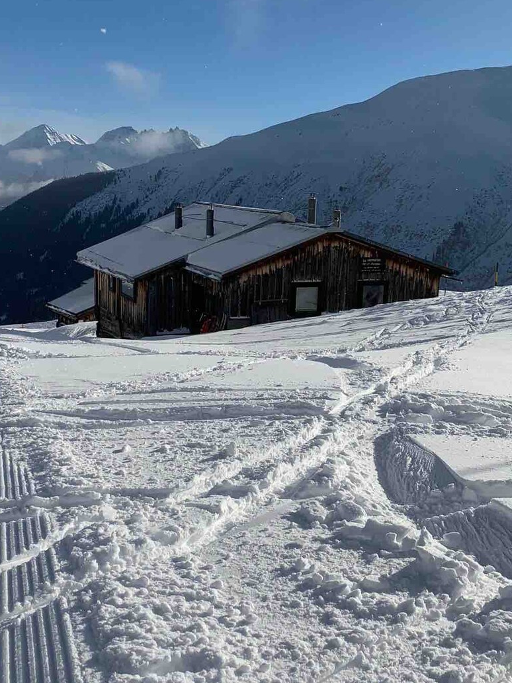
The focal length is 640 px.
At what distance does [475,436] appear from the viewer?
6.43m

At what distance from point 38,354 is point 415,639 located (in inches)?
431

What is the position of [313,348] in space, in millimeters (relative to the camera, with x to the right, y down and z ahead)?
(1096, 127, 12644)

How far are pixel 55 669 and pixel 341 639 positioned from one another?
142cm

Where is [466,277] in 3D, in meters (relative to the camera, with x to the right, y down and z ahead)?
(25.55, -7.87, 80.84)

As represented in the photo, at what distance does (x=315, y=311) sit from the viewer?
22862 millimetres

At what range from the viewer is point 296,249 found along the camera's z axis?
21992mm

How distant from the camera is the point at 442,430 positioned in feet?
21.7

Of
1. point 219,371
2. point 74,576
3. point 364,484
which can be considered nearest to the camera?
point 74,576

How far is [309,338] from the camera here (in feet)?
47.5

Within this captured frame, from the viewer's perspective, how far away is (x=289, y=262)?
22.1 meters

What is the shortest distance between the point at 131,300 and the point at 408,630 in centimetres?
2113

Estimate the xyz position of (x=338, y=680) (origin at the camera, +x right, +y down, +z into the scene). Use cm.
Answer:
(38, 157, 304)

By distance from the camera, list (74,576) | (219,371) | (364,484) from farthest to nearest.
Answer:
(219,371), (364,484), (74,576)

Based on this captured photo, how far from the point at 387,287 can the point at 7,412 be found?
711 inches

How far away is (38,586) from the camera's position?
3.78 metres

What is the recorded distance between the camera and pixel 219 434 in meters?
6.67

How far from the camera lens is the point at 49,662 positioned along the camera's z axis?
311 cm

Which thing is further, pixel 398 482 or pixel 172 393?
pixel 172 393

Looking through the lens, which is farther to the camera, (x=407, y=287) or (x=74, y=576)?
(x=407, y=287)

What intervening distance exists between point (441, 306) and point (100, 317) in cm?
1548

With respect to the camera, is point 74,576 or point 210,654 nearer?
point 210,654

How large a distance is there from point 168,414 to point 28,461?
194cm
